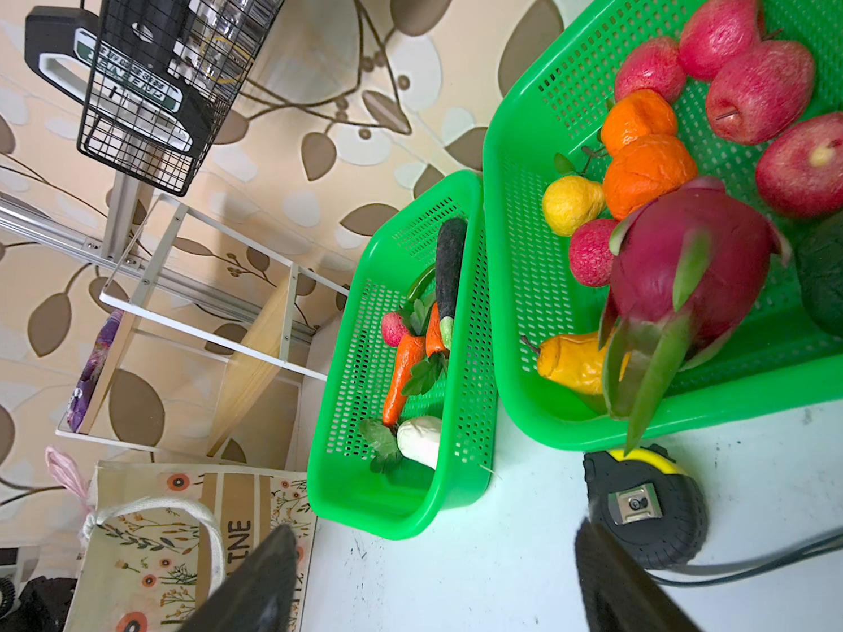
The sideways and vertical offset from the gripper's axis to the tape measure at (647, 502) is 13.5 cm to the right and 11.3 cm down.
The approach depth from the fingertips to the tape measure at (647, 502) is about 10.6 cm.
